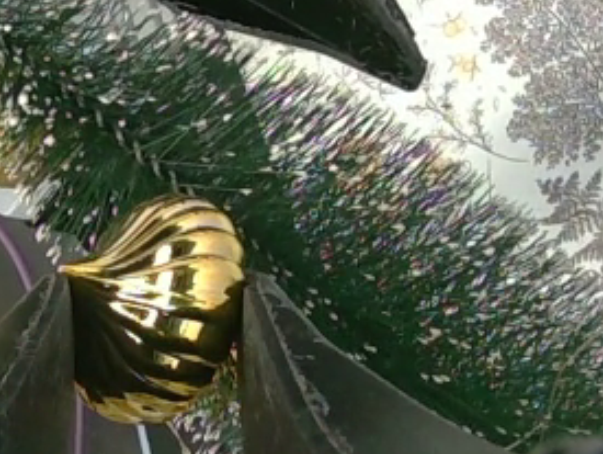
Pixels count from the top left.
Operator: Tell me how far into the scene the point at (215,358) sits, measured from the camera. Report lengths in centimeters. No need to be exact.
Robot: About 13 centimeters
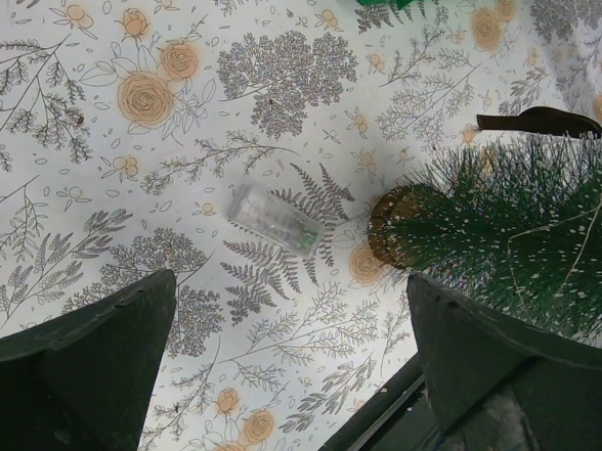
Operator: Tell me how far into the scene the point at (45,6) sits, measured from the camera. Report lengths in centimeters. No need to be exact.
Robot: About 27 centimeters
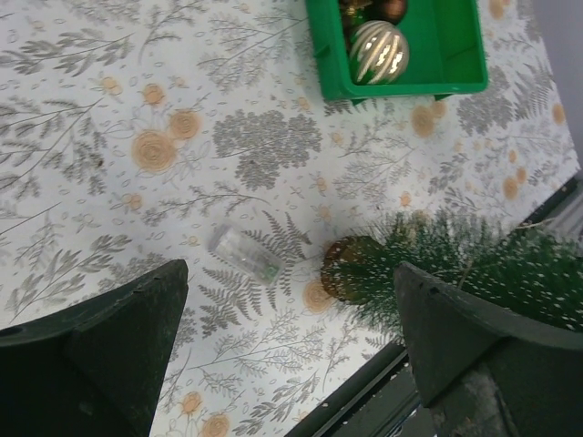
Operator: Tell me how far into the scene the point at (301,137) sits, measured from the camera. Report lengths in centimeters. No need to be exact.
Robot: About 41 centimeters
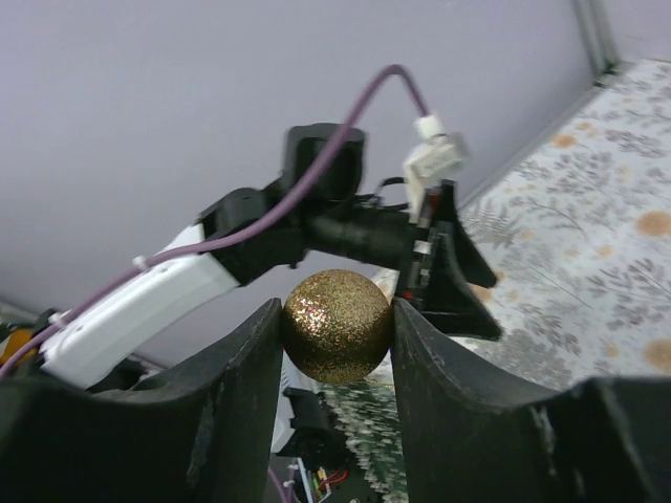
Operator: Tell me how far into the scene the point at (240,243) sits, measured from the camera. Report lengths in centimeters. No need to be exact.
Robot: About 34 centimeters
